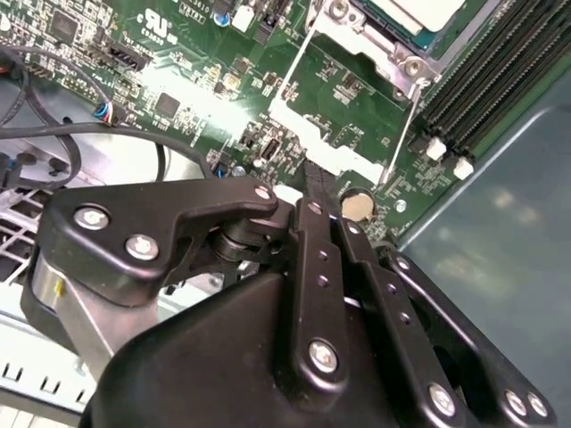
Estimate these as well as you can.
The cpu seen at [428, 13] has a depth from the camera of one hundred fifty-nine millimetres.
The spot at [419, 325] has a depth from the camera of eighty-five millimetres.
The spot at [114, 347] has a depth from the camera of sixty-three millimetres.
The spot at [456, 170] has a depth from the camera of one hundred eighty-eight millimetres.
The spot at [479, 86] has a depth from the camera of one hundred seventy-nine millimetres.
